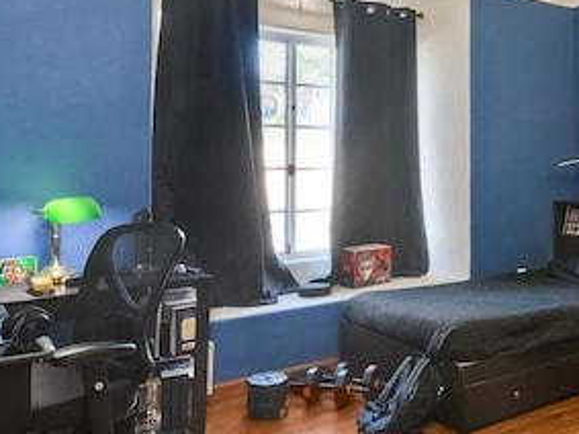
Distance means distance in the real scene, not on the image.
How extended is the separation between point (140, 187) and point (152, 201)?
31 centimetres

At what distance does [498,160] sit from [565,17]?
4.38ft

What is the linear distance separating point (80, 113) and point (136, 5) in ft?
1.94

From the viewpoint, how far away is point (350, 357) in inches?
143

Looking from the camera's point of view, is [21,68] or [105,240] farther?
[21,68]

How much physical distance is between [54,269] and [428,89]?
2.70 metres

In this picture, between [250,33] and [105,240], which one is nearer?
[105,240]

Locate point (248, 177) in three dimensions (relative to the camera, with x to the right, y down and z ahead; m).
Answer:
(-0.21, -0.24, 3.60)

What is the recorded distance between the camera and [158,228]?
240 cm

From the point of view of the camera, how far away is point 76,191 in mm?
3053

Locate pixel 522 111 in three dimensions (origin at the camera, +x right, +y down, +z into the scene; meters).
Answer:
(1.71, -0.77, 4.26)

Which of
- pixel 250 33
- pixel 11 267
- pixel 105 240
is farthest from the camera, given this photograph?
pixel 250 33

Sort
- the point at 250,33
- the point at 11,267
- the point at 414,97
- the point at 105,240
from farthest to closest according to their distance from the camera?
the point at 414,97 → the point at 250,33 → the point at 11,267 → the point at 105,240

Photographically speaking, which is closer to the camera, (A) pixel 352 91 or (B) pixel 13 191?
(B) pixel 13 191

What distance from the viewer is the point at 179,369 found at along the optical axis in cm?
293

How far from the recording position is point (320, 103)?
4.22 m

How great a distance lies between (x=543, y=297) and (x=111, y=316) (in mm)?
2233

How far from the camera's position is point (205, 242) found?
3600 millimetres

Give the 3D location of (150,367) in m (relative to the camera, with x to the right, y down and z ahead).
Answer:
(-0.45, 0.50, 2.30)

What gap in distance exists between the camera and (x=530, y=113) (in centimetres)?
430

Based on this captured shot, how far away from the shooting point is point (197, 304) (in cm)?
297

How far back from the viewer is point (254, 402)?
3.08 m

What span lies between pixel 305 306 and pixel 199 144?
1.10 m
